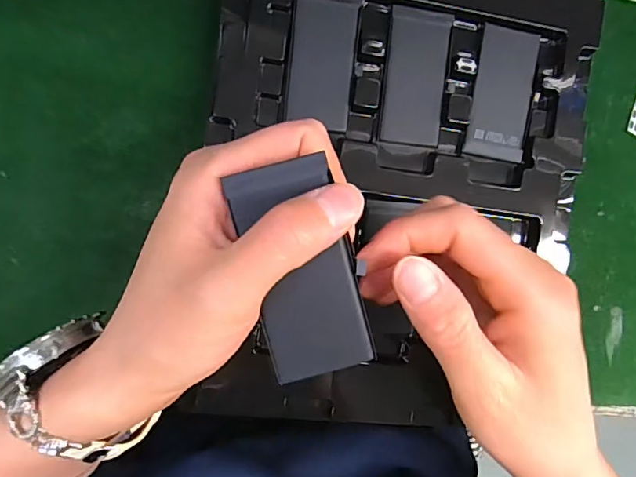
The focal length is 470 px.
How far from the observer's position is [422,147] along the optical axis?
10.56 inches

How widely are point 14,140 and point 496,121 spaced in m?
0.283

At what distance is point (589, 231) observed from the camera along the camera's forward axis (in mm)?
326

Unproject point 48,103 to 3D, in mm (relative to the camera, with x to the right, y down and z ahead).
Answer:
(-158, -79, 281)

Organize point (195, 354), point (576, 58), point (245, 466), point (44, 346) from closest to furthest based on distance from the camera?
point (195, 354) < point (44, 346) < point (245, 466) < point (576, 58)

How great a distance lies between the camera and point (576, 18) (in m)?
0.264

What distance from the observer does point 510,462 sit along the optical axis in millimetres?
176

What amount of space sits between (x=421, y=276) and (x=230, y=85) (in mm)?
154

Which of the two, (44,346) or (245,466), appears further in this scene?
(245,466)

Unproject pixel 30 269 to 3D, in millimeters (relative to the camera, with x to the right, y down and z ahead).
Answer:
(-168, 18, 287)

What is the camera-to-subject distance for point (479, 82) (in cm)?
26.7

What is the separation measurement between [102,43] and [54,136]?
62 mm

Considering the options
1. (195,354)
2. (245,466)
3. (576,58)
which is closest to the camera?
(195,354)

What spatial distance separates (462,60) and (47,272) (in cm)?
27.3

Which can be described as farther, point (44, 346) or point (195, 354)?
point (44, 346)

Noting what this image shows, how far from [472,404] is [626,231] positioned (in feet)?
0.788

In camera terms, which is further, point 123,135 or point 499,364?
point 123,135

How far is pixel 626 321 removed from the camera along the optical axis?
0.332 meters

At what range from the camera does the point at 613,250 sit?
329 millimetres

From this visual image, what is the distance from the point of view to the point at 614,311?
0.332 meters

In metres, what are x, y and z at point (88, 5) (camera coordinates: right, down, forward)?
(-0.136, -0.139, 0.281)

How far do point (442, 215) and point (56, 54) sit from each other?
24.9 cm

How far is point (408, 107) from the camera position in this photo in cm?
26.5
